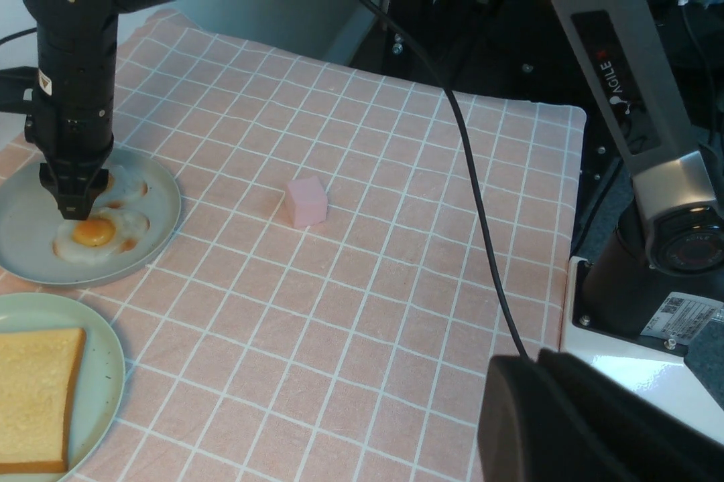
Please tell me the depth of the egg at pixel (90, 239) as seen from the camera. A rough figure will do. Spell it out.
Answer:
twenty-four inches
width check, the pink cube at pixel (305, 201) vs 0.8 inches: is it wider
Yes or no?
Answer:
yes
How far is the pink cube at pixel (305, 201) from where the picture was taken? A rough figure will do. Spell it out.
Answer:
twenty-five inches
